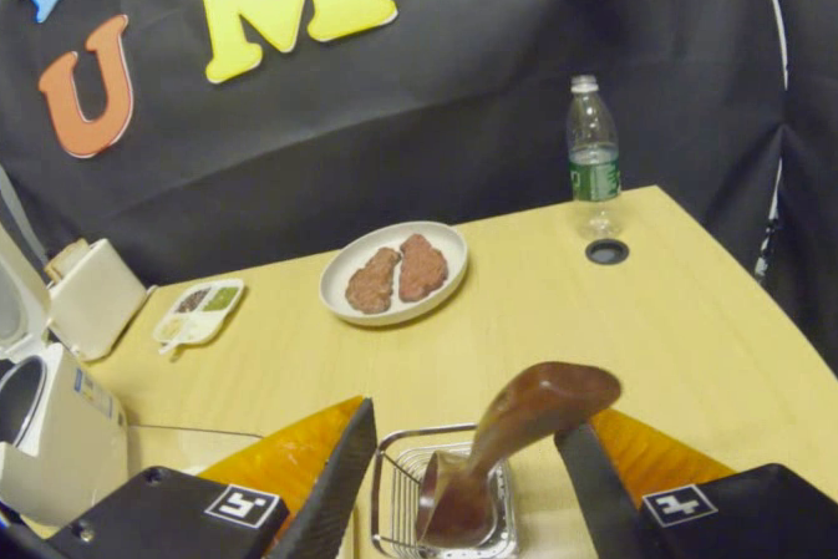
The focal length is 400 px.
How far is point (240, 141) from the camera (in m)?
0.588
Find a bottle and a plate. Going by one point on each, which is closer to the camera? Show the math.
Bottle: pixel (589, 126), depth ≈ 40.6 cm
Plate: pixel (445, 238), depth ≈ 52.6 cm
Comparison: 40.6 < 52.6
Closer to the camera: bottle
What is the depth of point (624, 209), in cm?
51.6
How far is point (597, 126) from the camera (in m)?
0.404
